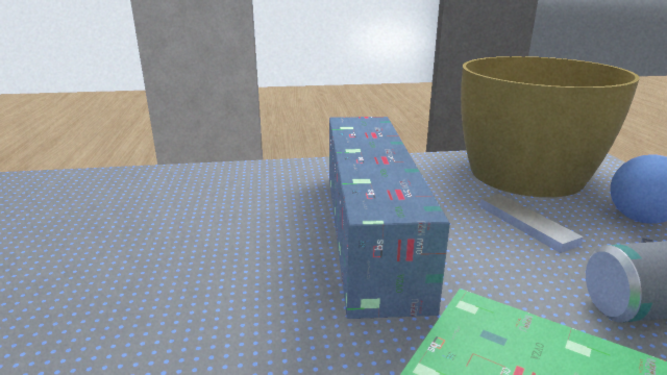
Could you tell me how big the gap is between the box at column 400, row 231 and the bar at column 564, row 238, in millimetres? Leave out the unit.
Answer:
88
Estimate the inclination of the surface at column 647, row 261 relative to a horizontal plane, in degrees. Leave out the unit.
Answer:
24
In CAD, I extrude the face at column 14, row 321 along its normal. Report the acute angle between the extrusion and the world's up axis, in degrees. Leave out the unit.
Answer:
0
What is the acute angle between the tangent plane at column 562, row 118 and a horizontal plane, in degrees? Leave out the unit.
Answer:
85
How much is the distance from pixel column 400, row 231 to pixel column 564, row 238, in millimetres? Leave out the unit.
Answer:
198
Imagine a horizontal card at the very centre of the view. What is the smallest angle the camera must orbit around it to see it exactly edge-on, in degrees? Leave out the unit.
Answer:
25
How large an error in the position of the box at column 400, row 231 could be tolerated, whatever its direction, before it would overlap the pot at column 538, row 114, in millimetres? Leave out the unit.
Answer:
88
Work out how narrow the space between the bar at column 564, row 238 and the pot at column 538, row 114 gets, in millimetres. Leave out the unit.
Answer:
25
